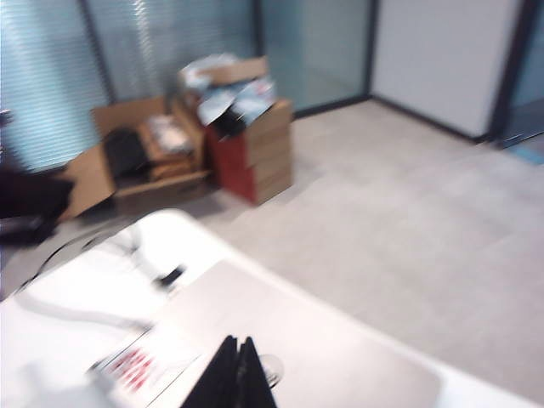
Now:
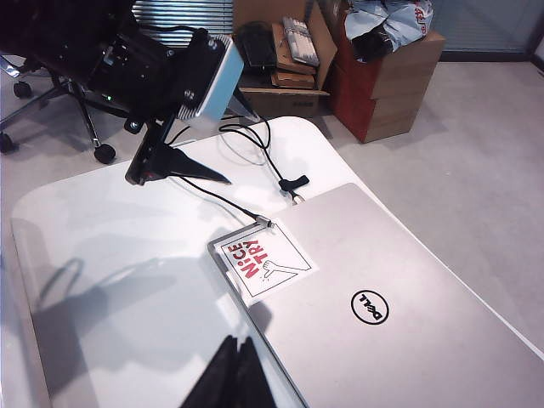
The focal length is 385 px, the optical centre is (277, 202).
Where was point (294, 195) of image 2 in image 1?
[173, 288]
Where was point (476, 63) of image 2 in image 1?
[329, 112]
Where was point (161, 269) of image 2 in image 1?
out of view
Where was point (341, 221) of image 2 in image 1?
[220, 297]
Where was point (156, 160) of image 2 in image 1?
moved
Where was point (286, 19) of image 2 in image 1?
[147, 120]
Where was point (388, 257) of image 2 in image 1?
[270, 316]
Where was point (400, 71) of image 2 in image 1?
[264, 138]
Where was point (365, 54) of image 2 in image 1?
[228, 132]
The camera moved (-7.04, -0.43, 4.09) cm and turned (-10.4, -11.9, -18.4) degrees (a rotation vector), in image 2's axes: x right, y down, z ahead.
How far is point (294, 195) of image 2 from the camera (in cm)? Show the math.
In image 1: (173, 288)
Lens distortion: small
Without the rotation = (173, 288) rotated by (10.4, 11.9, 18.4) degrees = (246, 193)
Parallax in x = 246 - 294 = -48 px
Pixels from centre = 246 - 277 = -31 px
Depth = (focal length * move right - pixels from centre * move ahead) / parallax = (385 * (-7.04) - (-31) * 4.09) / (-48) = (-2710.4 - (-126.79)) / (-48) = -2583.61 / (-48) = 53.8 cm
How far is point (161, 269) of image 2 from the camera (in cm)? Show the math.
In image 1: out of view, so can't triangulate
Estimated depth: about 44.0 cm
